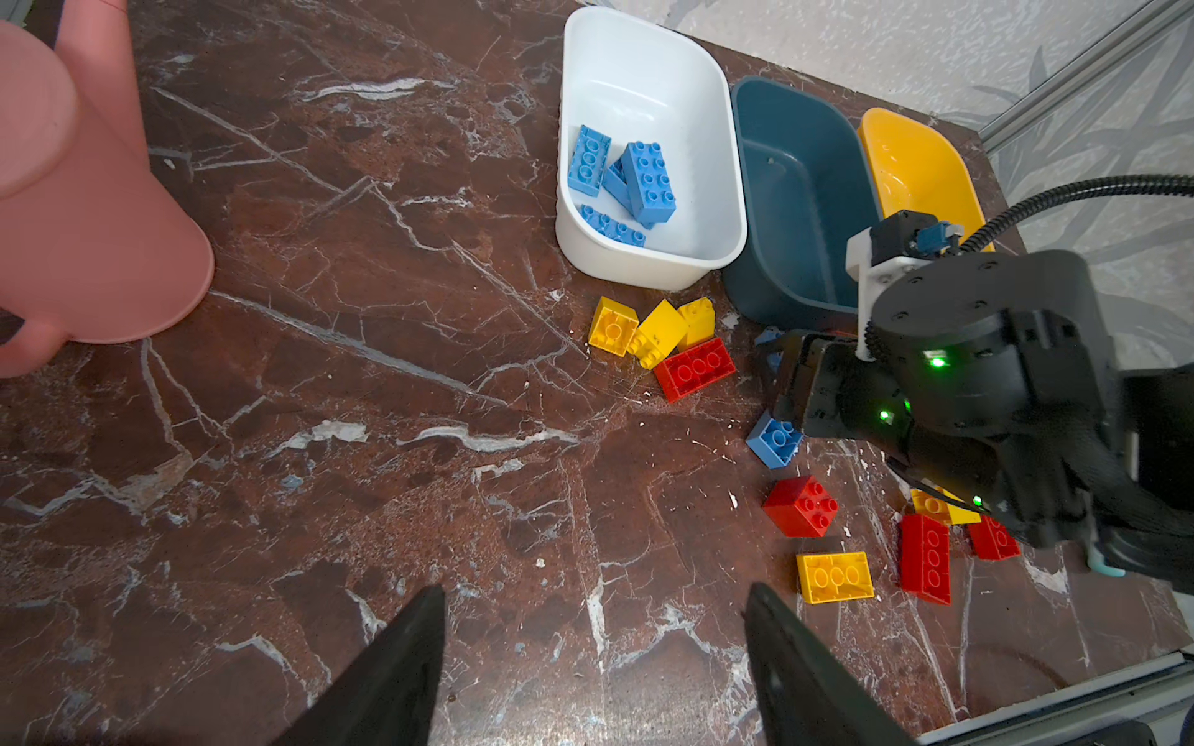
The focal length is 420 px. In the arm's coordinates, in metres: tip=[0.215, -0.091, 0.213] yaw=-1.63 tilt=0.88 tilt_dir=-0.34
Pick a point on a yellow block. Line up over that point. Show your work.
Yellow block: at (835, 576)
Spot straight below the gripper: (495, 566)
Offset right in the picture ≈ 0.268 m
Offset up in the picture ≈ -0.010 m
Picture right, in the arm's axes = (cos(yaw), sin(yaw)) = (cos(-1.63), sin(-1.63)) = (-0.059, -0.998)
Picture up, in the arm's axes = (-sin(yaw), cos(yaw)) = (0.998, -0.059)
Move = offset right × picture right + offset up × picture up = 0.268 × (-0.059, -0.998) + (-0.010) × (0.998, -0.059) = (-0.026, -0.267) m
Goal = tip + move = (0.215, -0.091) + (-0.026, -0.267) = (0.189, -0.358) m
Length of the move = √((-0.026)² + (-0.267)²) = 0.268 m
Lined up already (within 0.02 m)? 0.268 ≥ 0.02, so no
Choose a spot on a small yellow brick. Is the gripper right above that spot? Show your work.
Small yellow brick: at (615, 319)
Spot straight below the gripper: (495, 566)
Offset right in the picture ≈ 0.079 m
Offset up in the picture ≈ 0.170 m
Picture right, in the arm's axes = (cos(yaw), sin(yaw)) = (cos(-1.63), sin(-1.63)) = (-0.059, -0.998)
Picture up, in the arm's axes = (-sin(yaw), cos(yaw)) = (0.998, -0.059)
Move = offset right × picture right + offset up × picture up = 0.079 × (-0.059, -0.998) + 0.170 × (0.998, -0.059) = (0.165, -0.089) m
Goal = tip + move = (0.215, -0.091) + (0.165, -0.089) = (0.380, -0.180) m
Length of the move = √(0.165² + (-0.089)²) = 0.187 m
Lined up (within 0.02 m)? 0.187 ≥ 0.02, so no
